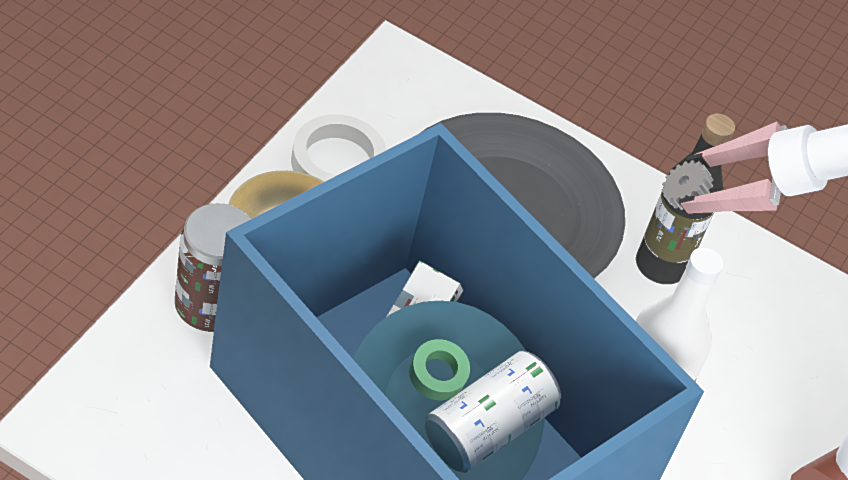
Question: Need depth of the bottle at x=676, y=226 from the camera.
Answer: 1.95 metres.

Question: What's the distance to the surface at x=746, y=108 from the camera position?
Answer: 3.49 metres.

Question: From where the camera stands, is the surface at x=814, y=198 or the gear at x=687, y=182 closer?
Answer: The gear at x=687, y=182.

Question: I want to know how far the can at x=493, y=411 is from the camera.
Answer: 1.73 metres.

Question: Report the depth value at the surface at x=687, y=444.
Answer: 1.90 metres.

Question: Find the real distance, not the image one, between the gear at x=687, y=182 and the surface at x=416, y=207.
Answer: 0.28 metres.

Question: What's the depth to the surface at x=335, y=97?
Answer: 2.12 metres.

